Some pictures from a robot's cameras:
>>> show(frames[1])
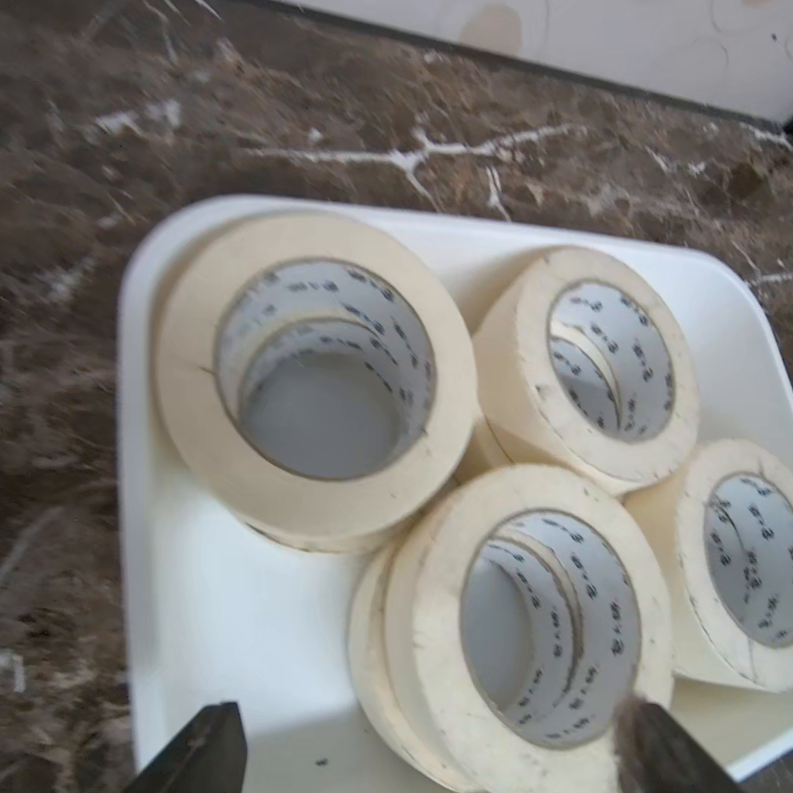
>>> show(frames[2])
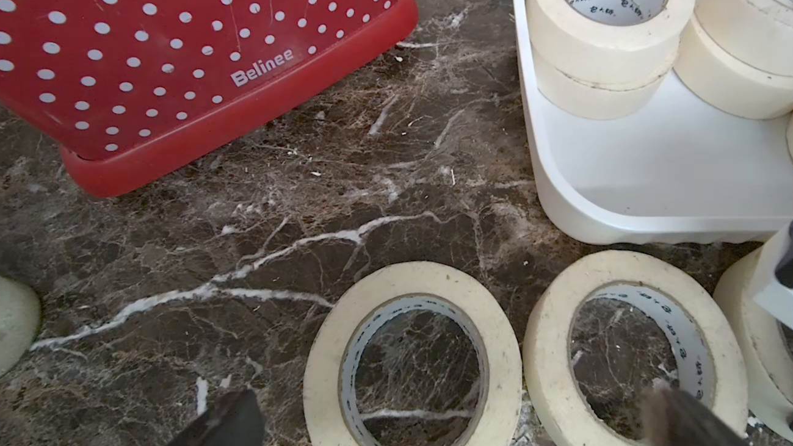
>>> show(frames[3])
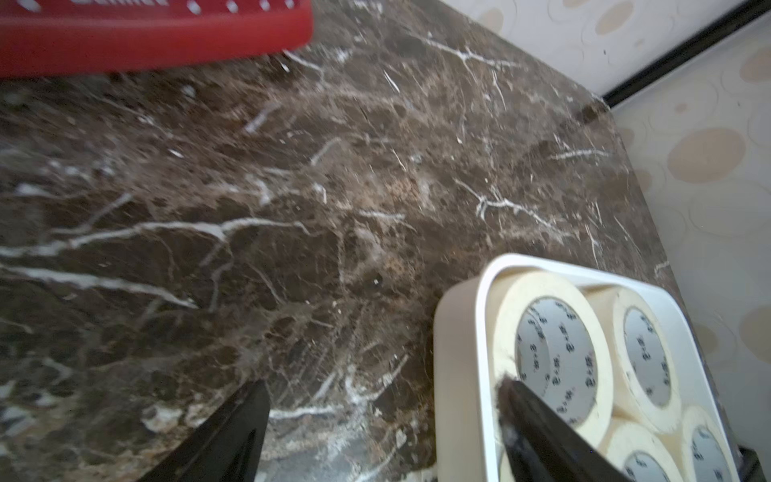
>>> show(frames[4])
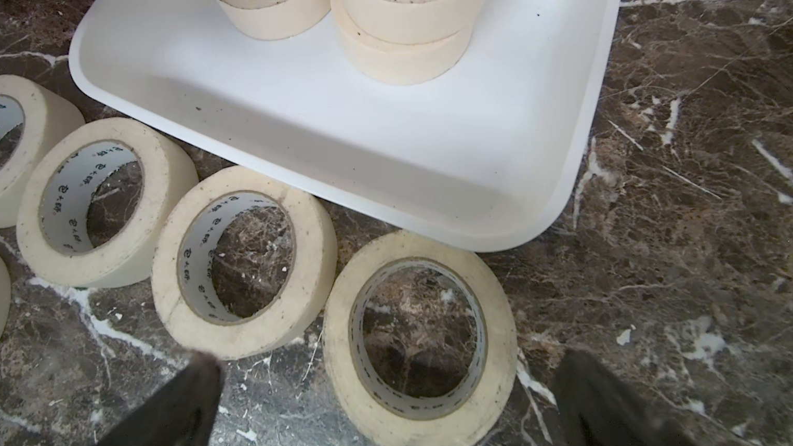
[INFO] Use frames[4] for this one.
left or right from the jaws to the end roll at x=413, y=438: right
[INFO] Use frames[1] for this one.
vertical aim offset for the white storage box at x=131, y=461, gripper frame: 1.2 centimetres up
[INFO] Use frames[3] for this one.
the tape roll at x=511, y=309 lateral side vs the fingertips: right
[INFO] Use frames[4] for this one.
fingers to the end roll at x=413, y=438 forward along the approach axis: 4.5 centimetres
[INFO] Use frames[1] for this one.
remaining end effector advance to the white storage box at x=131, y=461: 7.7 centimetres
